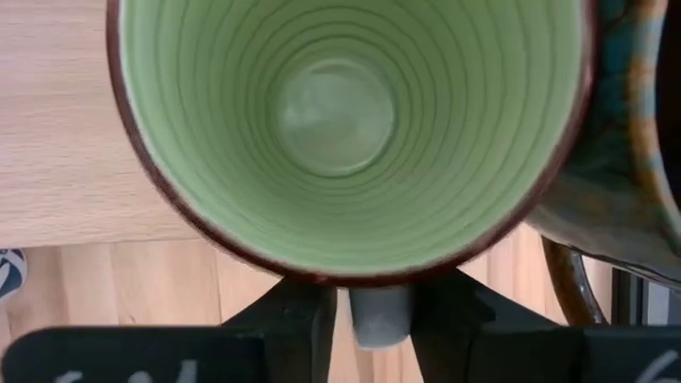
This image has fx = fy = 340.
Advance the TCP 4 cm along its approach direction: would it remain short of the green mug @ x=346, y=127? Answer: no
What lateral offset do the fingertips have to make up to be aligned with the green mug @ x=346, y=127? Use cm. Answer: left: 0.7 cm
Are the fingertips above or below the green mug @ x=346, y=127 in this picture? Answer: below
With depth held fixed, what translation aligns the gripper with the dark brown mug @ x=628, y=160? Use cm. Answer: right: 4.4 cm, up: 3.9 cm
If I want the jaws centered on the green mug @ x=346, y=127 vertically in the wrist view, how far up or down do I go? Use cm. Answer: up: 3.5 cm
